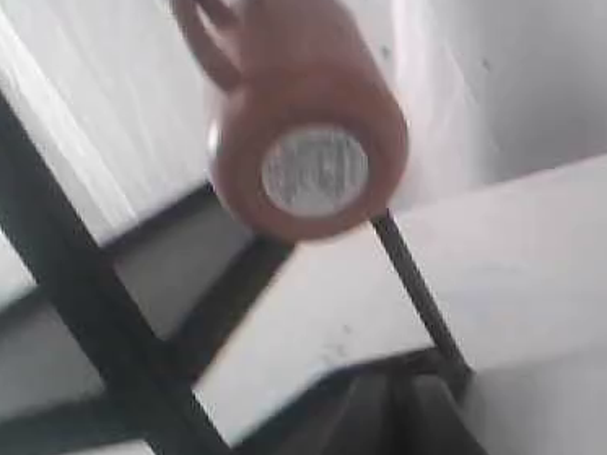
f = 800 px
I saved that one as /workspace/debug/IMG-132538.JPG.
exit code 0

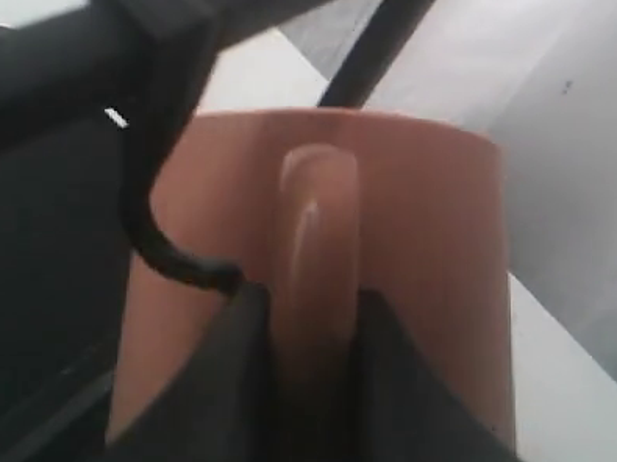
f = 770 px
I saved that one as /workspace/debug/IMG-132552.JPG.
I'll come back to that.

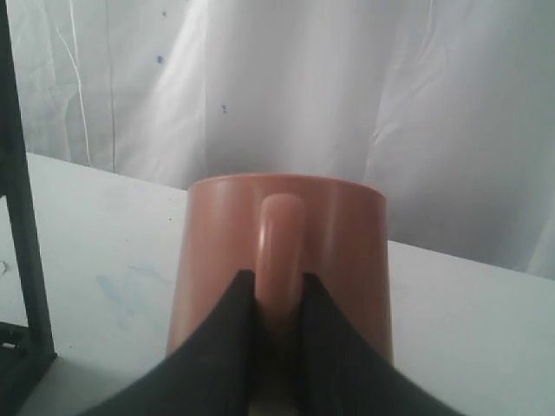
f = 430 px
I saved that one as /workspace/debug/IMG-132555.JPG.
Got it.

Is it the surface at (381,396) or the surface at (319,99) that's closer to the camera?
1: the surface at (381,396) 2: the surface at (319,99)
1
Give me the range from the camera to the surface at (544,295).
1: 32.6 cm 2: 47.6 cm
2
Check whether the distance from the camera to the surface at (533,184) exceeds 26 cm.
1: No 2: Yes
2
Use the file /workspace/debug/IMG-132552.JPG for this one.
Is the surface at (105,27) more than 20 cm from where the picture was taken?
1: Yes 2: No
2
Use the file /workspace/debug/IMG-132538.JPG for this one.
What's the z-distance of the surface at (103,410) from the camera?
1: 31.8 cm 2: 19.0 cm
1
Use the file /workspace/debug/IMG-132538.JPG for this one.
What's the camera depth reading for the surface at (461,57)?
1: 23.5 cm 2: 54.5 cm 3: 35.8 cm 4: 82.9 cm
4
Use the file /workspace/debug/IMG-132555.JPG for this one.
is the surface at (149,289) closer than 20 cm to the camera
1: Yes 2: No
2
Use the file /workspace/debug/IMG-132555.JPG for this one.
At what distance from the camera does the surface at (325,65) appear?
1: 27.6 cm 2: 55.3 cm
2
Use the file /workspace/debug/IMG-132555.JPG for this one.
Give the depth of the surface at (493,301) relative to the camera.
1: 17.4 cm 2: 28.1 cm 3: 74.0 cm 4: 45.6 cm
4
